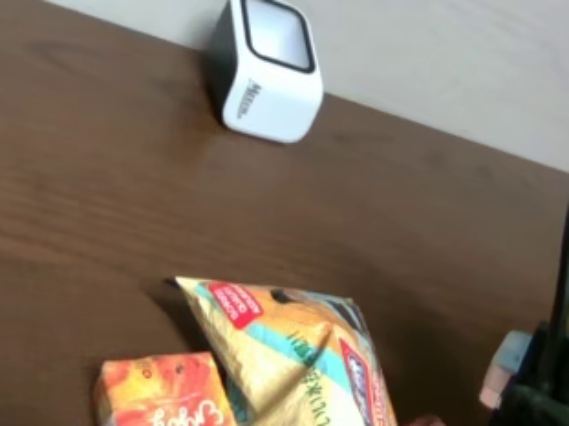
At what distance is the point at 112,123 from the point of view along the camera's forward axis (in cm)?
42.6

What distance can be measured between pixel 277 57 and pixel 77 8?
20.0cm

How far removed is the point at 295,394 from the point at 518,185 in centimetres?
59.1

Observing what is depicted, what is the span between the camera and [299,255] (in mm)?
421

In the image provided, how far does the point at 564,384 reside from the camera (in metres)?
0.26

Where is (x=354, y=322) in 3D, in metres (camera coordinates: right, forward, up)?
(0.033, 0.305, -0.055)

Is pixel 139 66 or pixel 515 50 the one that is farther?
pixel 515 50

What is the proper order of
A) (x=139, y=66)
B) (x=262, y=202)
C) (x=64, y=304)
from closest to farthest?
(x=64, y=304) < (x=262, y=202) < (x=139, y=66)

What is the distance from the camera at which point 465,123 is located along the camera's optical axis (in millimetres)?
778

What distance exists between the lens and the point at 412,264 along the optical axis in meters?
0.49

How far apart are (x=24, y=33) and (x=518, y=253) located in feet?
1.61

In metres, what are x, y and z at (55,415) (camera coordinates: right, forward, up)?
(-0.097, 0.242, -0.087)

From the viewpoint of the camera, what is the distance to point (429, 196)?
1.979 feet

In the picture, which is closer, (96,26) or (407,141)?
(96,26)

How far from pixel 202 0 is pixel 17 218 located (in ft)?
1.11

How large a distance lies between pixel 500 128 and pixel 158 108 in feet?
1.63

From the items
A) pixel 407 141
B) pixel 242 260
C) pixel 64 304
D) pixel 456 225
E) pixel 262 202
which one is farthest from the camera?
pixel 407 141

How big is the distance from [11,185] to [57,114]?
0.294 ft

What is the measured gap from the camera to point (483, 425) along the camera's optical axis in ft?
1.26

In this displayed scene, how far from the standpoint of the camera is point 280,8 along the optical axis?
0.54m

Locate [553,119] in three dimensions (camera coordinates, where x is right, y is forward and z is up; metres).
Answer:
(0.341, 0.818, 0.121)

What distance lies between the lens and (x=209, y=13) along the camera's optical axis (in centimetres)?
58.0
